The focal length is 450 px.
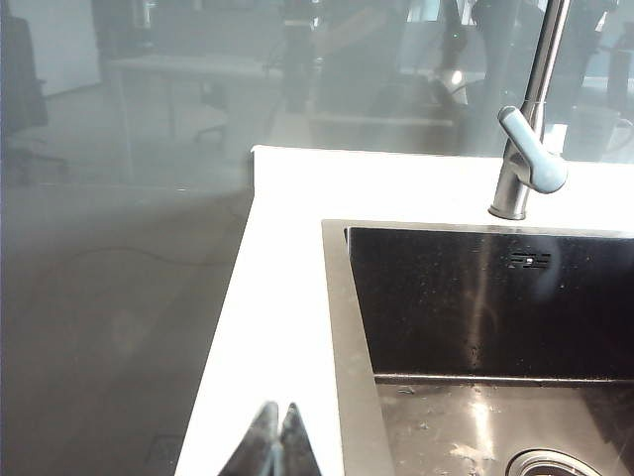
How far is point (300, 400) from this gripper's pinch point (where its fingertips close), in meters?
0.174

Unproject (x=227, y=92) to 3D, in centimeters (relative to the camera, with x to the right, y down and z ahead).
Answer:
(-12.7, -19.0, 58.5)

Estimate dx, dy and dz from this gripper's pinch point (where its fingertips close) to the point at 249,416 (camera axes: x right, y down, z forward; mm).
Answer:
(-32, 59, 152)

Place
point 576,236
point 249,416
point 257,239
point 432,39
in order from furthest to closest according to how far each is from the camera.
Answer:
point 432,39
point 576,236
point 257,239
point 249,416

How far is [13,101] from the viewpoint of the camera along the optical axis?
572 millimetres

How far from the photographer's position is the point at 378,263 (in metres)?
0.521

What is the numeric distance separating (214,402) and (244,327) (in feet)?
0.236

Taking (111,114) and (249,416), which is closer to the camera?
(249,416)

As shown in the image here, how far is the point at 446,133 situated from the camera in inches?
24.46

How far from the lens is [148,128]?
0.595 meters

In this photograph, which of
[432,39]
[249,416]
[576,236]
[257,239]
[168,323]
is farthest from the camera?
[168,323]

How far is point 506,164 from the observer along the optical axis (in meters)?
0.556

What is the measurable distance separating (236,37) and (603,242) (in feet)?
1.656

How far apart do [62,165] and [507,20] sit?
1.998 ft

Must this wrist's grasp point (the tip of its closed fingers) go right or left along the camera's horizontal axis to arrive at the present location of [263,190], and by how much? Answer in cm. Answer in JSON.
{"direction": "left", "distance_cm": 7.8}

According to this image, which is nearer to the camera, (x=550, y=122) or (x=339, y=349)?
(x=339, y=349)

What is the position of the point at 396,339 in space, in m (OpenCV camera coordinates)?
(0.089, 0.125, 0.559)

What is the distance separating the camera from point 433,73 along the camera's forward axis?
1.936 ft

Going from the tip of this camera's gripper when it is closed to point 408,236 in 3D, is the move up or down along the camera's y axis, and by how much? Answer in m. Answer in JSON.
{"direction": "up", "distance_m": 0.041}

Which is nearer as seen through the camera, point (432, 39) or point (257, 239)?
point (257, 239)

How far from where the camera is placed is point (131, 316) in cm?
69.9

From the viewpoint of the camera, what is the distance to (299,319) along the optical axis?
33.3 cm

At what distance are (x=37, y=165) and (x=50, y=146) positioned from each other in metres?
0.033

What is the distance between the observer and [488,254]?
0.524 m

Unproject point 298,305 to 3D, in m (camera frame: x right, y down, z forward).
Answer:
(-0.021, 0.052, 0.351)

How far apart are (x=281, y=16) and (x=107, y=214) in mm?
357

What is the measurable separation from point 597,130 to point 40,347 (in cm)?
89.2
